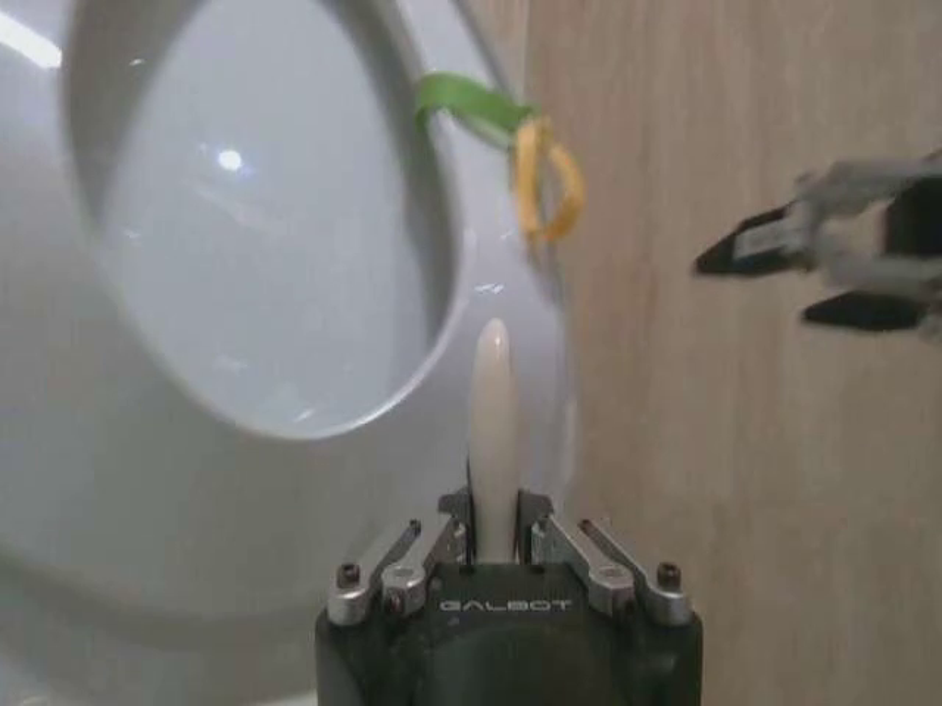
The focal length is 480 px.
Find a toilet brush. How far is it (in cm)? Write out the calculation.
Pixel: (493, 427)
Endpoints: (470, 440), (517, 440)
Size in pixels = 517 - 470 = 47 px
True size: about 1.8 cm
Distance from the camera = focal length * true size / size in pixels = 480 * 1.8 / 47 = 18.4 cm
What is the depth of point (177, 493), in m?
0.206
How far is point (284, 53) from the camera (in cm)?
33.4
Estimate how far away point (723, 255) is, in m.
0.250
